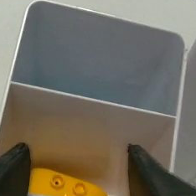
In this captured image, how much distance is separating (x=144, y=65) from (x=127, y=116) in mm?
47

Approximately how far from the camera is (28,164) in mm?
148

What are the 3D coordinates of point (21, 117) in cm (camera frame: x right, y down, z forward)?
(-4.5, 1.2, 19.0)

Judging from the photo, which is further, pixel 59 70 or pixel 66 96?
pixel 59 70

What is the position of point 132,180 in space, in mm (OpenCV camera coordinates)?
(14, 33, 130)

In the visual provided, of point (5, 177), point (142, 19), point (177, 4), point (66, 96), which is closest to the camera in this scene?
point (5, 177)

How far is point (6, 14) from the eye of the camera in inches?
15.00

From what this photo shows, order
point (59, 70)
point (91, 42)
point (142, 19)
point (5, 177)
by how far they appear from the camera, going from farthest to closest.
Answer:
point (142, 19)
point (59, 70)
point (91, 42)
point (5, 177)

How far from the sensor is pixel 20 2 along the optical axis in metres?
0.401

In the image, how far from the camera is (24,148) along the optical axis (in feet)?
0.455

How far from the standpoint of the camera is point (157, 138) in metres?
0.193

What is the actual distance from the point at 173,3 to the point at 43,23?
328mm

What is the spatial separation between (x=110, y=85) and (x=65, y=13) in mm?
64

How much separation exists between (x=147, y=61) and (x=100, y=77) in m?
0.035

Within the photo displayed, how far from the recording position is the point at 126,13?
43.8 cm

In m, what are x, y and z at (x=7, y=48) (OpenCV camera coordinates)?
(-0.096, -0.051, 0.346)

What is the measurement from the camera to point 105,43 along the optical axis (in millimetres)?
206

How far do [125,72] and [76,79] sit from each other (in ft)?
0.116

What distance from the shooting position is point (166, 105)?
200 millimetres

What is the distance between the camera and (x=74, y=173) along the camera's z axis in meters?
0.241

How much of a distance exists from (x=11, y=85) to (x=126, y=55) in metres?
0.078

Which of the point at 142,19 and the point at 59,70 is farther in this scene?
the point at 142,19

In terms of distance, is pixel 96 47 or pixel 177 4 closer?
pixel 96 47
